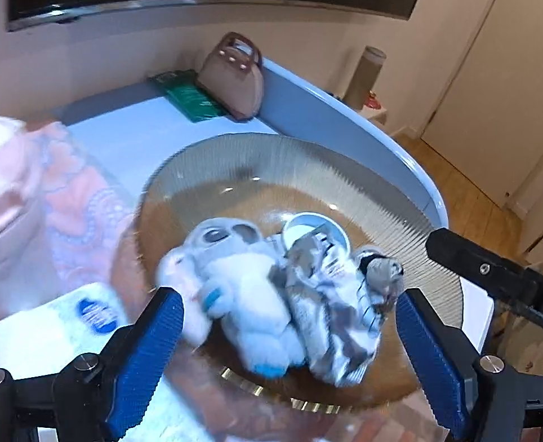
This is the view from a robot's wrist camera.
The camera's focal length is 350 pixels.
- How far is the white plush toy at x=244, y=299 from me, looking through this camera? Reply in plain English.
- The depth of the white plush toy at x=244, y=299 is 21.6 cm.
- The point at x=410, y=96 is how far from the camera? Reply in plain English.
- The photo places the point at x=410, y=96 at a depth of 165.8 cm.
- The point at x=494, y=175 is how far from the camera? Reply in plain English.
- The point at x=494, y=175 appears at a camera distance of 200.3 cm.
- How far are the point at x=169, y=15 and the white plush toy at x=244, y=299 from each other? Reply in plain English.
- Taking depth into account, the point at x=169, y=15 and the white plush toy at x=244, y=299 are 42.3 cm apart.
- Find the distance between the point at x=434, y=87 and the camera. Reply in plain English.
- The scene depth at the point at x=434, y=87 is 182.2 cm.
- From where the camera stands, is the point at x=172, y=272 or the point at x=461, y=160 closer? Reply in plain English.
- From the camera's viewpoint, the closer of the point at x=172, y=272 and the point at x=461, y=160 is the point at x=172, y=272.
